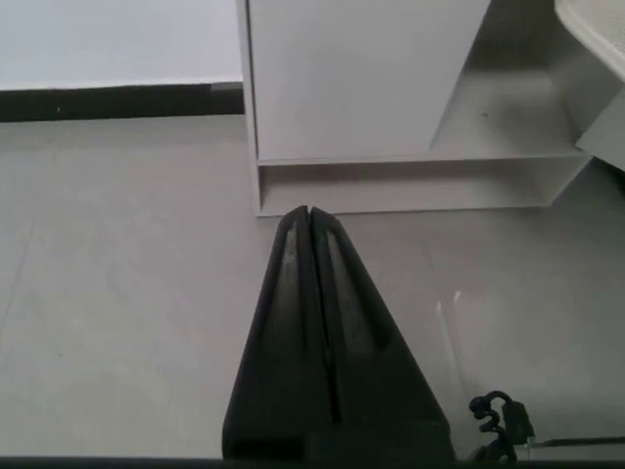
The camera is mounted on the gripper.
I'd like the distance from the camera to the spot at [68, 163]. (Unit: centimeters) 66 cm.
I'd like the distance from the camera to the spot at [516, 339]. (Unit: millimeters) 572 mm.
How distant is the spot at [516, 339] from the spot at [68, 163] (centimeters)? 71 cm.
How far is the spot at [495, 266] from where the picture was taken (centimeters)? 63 cm.
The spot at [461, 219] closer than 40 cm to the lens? No.
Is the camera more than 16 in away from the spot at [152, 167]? Yes.
